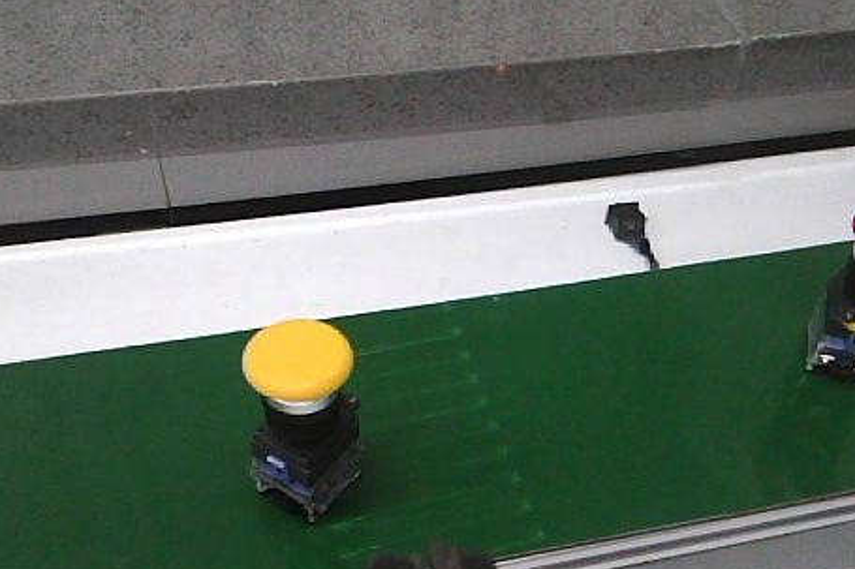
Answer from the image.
* **width across the yellow button at (297, 361):** 37 mm.
* **the yellow button at (297, 361) range from camera:** 314 mm.
